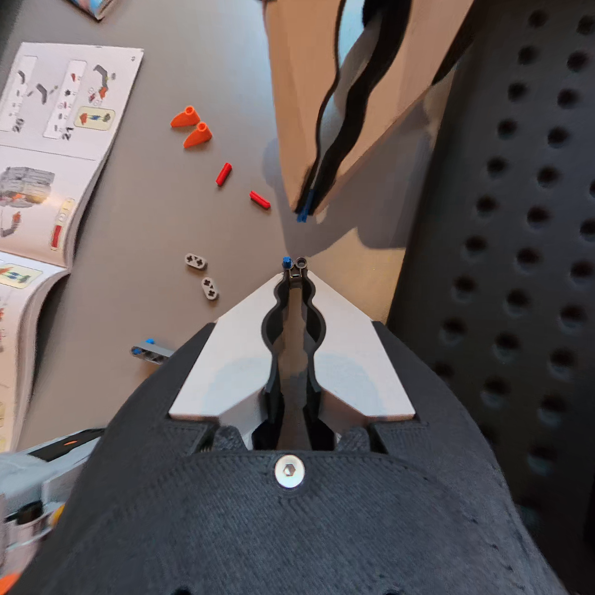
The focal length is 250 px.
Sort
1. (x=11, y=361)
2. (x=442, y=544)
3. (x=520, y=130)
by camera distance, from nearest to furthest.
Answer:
(x=442, y=544) → (x=520, y=130) → (x=11, y=361)

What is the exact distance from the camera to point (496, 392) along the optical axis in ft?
0.381

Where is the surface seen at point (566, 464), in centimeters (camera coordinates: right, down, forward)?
(11.8, 7.3, 10.9)

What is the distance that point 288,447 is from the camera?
0.148 metres

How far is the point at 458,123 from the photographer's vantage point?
138 millimetres

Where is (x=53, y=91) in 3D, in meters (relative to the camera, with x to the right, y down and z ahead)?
(-0.204, -0.172, 0.208)

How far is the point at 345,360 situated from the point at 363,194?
0.396ft

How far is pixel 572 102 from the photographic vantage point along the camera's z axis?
0.126 metres

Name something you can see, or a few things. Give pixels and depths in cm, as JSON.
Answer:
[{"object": "black perforated chair", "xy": [515, 257], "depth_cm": 12.2}, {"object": "grey beam", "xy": [149, 350], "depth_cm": 15.5}, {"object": "blue pin", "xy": [286, 262], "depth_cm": 14.5}, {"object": "open instruction booklet", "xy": [48, 145], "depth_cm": 20.1}, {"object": "grey table", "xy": [154, 206], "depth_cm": 18.2}]

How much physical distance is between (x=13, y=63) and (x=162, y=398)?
35.3cm

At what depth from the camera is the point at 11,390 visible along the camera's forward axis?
0.171 meters

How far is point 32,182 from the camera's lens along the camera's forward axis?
0.193m

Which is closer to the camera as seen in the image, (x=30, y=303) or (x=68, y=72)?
(x=30, y=303)

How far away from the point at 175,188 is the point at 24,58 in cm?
20.2

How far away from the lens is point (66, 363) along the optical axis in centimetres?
17.8

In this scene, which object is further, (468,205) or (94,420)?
(94,420)

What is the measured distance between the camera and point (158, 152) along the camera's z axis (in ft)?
0.615

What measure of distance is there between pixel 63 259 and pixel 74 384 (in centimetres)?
9.0
